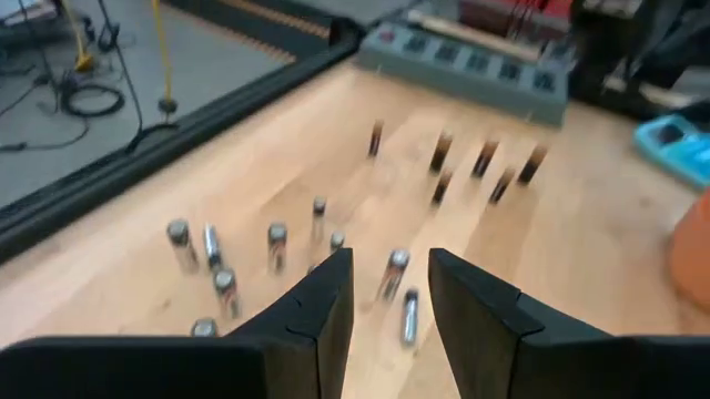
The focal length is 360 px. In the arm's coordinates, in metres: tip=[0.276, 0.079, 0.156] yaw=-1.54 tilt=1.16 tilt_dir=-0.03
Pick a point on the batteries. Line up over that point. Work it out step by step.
Batteries: pixel (279, 244)
Where the gripper would land: below the image
Gap right in the image ≈ -0.052 m
Gap up in the image ≈ 0.107 m
Image right, in the arm's axes = (cos(yaw), sin(yaw)) = (cos(-1.54), sin(-1.54)) = (0.031, -1.000)
Image up, in the arm's axes = (-sin(yaw), cos(yaw)) = (1.000, 0.031)
Move = gap right × image right + gap up × image up = -0.052 × (0.031, -1.000) + 0.107 × (1.000, 0.031) = (0.105, 0.055) m
Goal = tip + move = (0.276, 0.079) + (0.105, 0.055) = (0.381, 0.134) m
Length of the move = √(0.105² + 0.055²) = 0.119 m
Lined up already (within 0.02 m)? 0.119 ≥ 0.02, so no
